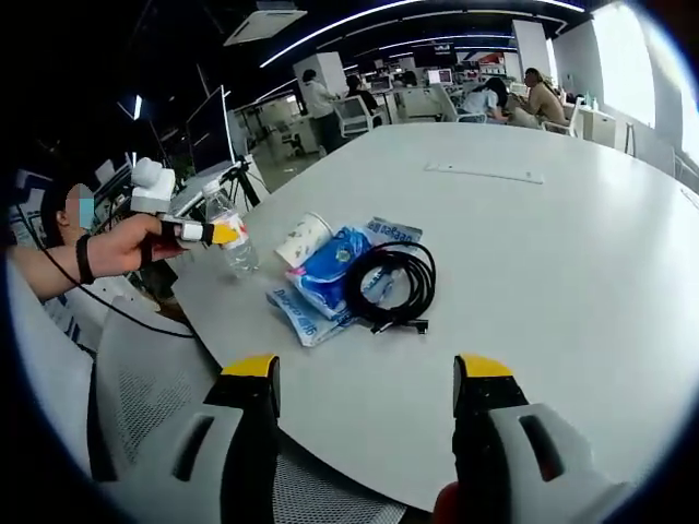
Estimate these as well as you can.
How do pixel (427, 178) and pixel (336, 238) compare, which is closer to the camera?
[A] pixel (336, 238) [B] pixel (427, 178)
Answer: [A] pixel (336, 238)
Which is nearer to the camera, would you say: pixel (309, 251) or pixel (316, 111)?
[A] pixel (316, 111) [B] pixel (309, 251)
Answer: [B] pixel (309, 251)
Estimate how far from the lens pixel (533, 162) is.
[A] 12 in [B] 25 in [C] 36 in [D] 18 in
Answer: [D] 18 in
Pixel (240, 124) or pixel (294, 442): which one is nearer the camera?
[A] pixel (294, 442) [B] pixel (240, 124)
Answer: [A] pixel (294, 442)
